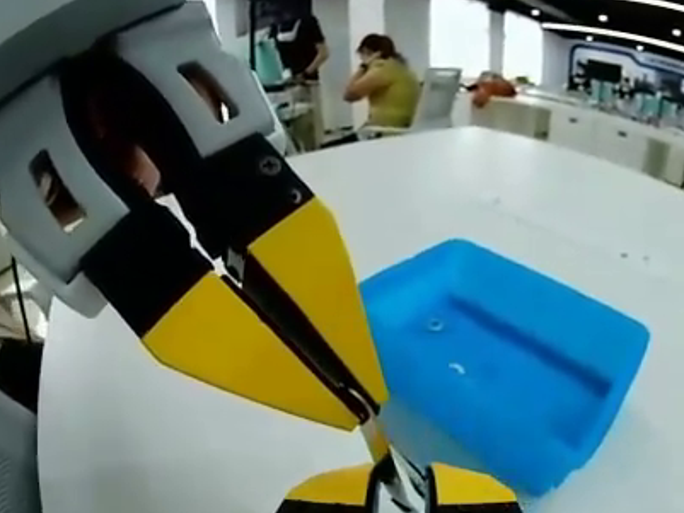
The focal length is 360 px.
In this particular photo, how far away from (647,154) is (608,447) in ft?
8.427

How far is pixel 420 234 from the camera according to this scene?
1.323 ft

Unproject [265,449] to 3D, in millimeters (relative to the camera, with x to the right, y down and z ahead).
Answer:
(-48, 110, 186)

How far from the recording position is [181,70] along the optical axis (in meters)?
0.081

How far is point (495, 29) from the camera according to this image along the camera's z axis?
427.6 cm

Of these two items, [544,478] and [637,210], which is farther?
[637,210]

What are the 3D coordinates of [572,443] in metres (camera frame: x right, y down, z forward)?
(0.130, 0.108, 0.156)

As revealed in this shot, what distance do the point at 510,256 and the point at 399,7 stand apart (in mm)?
3941

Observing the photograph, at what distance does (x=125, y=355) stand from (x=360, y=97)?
177.7 cm

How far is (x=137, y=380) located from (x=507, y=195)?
527 millimetres

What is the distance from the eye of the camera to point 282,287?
72mm

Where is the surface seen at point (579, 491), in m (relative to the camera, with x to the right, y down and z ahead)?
(0.122, 0.125, 0.130)

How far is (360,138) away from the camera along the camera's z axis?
72.39 inches

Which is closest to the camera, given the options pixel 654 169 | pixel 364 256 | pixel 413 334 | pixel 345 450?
pixel 345 450

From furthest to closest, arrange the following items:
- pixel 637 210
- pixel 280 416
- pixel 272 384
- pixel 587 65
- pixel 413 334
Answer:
pixel 587 65 > pixel 637 210 > pixel 413 334 > pixel 280 416 > pixel 272 384

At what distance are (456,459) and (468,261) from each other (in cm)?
15.2

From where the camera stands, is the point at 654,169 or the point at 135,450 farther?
the point at 654,169

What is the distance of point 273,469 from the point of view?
173 mm

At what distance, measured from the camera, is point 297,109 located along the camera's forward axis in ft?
7.041

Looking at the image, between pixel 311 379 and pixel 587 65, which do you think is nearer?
pixel 311 379

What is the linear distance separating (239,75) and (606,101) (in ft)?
17.105

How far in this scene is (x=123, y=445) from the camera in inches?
7.35

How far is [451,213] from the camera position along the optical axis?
44.9 cm
